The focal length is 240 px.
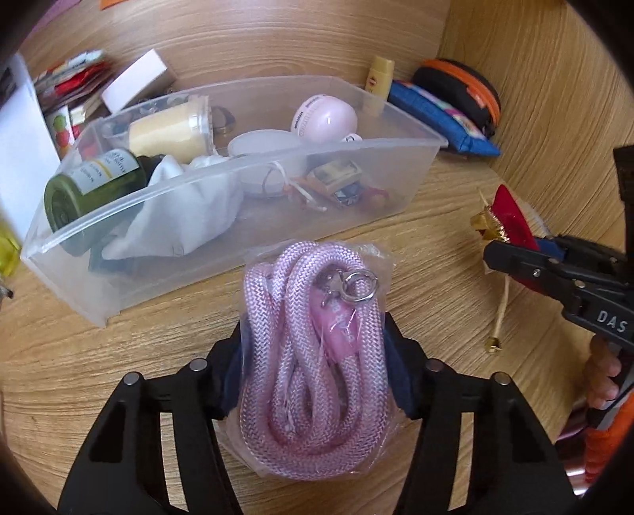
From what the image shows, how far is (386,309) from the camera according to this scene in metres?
0.14

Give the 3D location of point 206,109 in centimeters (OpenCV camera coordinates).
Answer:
(-7.9, -10.5, 13.8)

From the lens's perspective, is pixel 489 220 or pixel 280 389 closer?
pixel 280 389

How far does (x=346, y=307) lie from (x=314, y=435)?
59 millimetres

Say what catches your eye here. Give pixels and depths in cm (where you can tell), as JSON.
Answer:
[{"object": "cream jar", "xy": [169, 130], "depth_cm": 13.3}, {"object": "pouch", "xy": [508, 213], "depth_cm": 11.5}, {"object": "pink ball", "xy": [325, 119], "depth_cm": 17.9}, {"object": "clear plastic bin", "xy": [419, 174]}, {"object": "green bottle", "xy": [94, 182]}]

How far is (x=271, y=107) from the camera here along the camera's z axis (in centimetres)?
21.2

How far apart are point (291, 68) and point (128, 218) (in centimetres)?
31.0

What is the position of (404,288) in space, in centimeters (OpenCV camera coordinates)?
(5.7, 2.0, 15.3)

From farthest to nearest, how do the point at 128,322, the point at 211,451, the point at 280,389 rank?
the point at 128,322, the point at 280,389, the point at 211,451

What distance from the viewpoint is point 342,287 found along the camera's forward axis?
0.377ft

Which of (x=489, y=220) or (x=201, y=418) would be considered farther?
(x=489, y=220)

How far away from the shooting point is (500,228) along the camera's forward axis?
0.12 meters

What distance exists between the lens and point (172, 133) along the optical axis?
0.13 metres

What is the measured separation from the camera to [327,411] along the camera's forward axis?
0.09 m

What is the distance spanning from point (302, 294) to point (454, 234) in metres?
0.16

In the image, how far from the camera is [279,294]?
110mm

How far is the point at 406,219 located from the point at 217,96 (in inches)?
8.06

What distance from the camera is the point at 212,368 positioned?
0.244 feet
